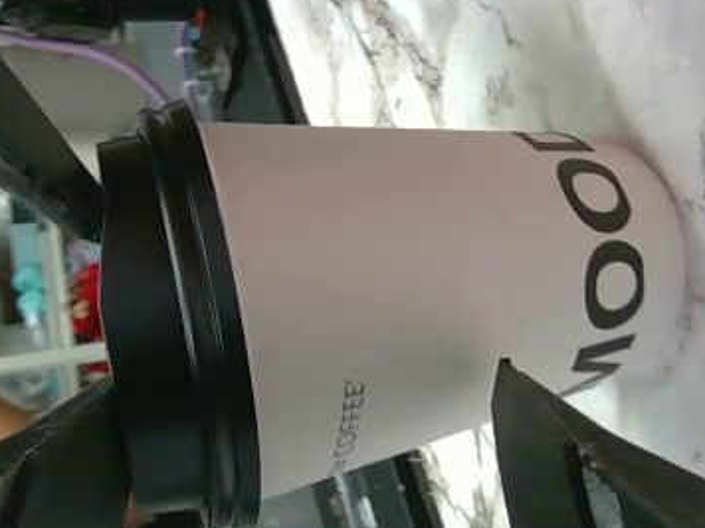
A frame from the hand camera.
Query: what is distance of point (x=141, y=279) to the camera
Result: 13.0 cm.
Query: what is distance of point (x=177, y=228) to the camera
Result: 13.1 cm.
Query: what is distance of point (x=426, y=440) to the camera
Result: 16.0 cm.
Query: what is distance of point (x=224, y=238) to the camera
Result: 13.1 cm.
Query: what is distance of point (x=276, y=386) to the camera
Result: 13.2 cm.
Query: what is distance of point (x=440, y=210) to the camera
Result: 15.1 cm.
